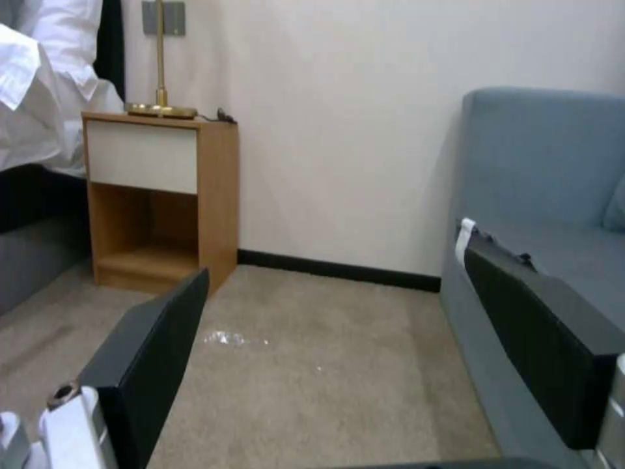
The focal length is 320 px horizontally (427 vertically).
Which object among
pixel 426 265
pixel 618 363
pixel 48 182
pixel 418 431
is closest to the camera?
pixel 618 363

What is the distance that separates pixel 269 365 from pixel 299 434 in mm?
199

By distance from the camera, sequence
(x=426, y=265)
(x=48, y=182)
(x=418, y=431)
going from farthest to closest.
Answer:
(x=426, y=265) > (x=48, y=182) > (x=418, y=431)

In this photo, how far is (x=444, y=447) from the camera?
0.635 m

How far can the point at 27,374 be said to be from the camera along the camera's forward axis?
0.716 meters

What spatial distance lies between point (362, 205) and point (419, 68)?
0.416 meters

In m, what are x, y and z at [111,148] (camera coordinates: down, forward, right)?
(-0.188, 0.979, -0.618)

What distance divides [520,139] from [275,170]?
832mm

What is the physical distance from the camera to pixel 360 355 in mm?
871

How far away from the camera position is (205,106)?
125.8 centimetres

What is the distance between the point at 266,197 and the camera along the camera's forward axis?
1284 millimetres

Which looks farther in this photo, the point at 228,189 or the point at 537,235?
the point at 228,189

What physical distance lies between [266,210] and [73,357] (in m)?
0.717

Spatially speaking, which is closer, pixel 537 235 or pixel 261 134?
pixel 537 235

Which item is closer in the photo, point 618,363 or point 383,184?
point 618,363

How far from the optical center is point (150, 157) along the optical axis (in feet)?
3.172

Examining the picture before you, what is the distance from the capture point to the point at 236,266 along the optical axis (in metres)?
1.311

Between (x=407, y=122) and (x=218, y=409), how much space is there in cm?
93.0

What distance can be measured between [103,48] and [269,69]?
631mm

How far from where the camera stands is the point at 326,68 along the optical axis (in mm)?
1170

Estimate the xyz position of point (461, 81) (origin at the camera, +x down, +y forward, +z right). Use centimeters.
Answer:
(-38.8, 111.3, 52.0)

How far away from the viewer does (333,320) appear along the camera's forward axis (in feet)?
3.338

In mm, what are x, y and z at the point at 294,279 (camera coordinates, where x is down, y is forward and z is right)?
(145, 1247, -69)
